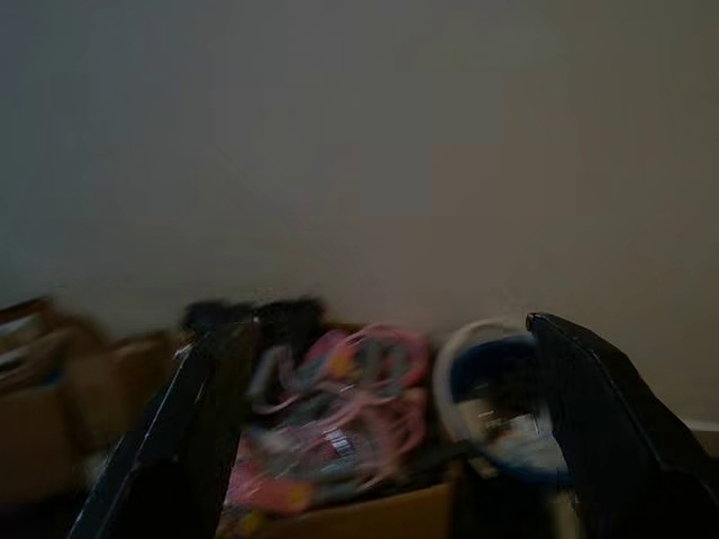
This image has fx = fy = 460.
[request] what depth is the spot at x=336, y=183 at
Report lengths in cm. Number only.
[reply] 84.0
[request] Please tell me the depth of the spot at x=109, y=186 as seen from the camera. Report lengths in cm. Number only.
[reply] 91.9
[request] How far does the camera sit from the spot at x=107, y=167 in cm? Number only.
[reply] 90.2
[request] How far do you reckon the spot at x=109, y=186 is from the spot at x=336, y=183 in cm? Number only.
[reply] 46.6
